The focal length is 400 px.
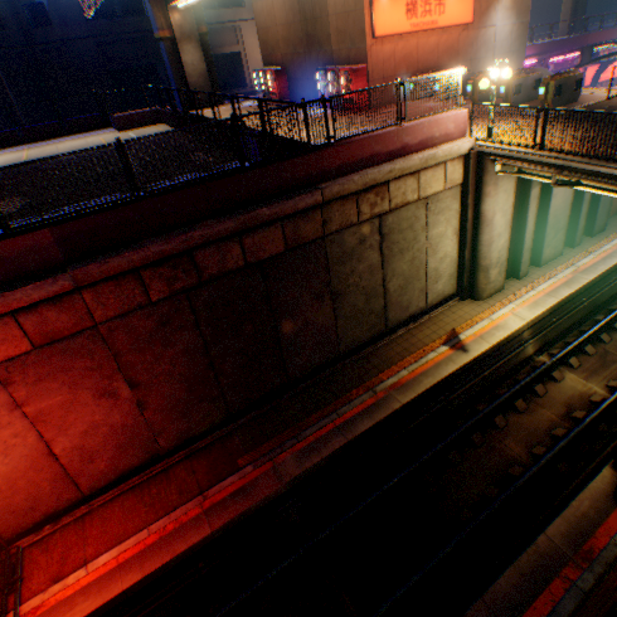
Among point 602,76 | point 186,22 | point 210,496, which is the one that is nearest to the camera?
point 210,496

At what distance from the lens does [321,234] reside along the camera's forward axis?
11.3 m

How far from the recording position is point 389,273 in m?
13.4

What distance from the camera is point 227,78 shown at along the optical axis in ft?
134

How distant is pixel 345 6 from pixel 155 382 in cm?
1855

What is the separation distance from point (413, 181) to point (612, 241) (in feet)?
40.1

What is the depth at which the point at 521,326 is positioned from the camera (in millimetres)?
14274

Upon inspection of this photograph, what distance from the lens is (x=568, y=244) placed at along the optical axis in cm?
1775

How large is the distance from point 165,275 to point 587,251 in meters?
17.8

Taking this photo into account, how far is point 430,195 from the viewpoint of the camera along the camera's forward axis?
1277 cm

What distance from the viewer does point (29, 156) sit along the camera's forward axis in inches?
819

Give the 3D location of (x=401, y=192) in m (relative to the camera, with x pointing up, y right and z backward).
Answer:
(3.64, 2.90, -12.05)

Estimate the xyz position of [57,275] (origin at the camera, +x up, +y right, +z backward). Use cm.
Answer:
(71, -499, -836)

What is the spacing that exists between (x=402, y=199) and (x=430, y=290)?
420 centimetres

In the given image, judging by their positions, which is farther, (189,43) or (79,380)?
(189,43)

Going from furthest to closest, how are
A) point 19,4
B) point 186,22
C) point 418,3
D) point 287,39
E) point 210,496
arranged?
point 19,4 → point 186,22 → point 287,39 → point 418,3 → point 210,496

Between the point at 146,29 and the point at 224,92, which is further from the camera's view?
the point at 224,92

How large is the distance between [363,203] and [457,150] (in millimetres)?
3818

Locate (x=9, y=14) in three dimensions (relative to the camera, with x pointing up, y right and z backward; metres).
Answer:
(22.72, -22.94, -30.44)

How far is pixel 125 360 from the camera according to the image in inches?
399

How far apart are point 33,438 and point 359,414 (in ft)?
26.7

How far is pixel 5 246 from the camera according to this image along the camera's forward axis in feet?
26.2

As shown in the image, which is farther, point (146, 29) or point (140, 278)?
point (146, 29)
